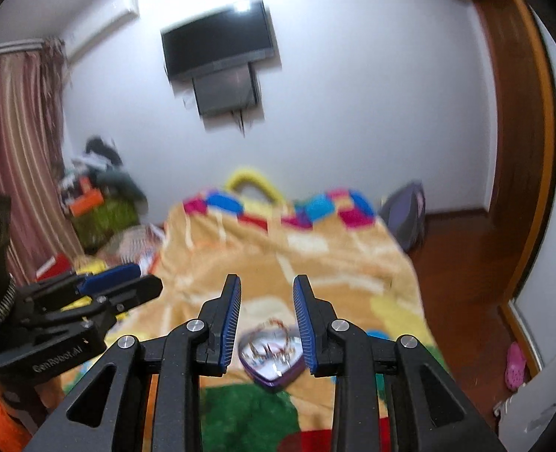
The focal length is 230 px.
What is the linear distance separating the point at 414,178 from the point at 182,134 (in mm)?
1725

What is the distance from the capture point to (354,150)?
142.1 cm

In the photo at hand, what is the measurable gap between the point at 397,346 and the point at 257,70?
1.56m

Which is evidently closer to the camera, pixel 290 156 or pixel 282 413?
pixel 282 413

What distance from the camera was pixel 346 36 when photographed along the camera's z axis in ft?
3.44

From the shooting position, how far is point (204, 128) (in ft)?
4.68

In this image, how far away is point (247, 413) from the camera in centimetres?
21.8

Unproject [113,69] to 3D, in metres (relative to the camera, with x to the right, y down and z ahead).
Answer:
(-1.300, -1.286, 1.166)

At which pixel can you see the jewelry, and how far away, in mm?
(271, 346), 302 mm

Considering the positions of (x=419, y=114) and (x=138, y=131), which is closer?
(x=419, y=114)

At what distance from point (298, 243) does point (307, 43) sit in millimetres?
1270

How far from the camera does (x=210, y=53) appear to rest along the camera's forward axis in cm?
110.0

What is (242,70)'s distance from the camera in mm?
1163

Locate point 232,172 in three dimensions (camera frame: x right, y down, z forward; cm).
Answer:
(-31.6, -38.0, 156.5)

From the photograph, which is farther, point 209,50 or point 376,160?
point 376,160

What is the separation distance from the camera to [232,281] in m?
0.11

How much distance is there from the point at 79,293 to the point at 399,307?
1.479 feet

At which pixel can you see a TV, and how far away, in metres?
(218,42), 1.064 metres

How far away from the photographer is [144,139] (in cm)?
147.3

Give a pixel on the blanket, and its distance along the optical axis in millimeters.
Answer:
(308,262), 498 millimeters
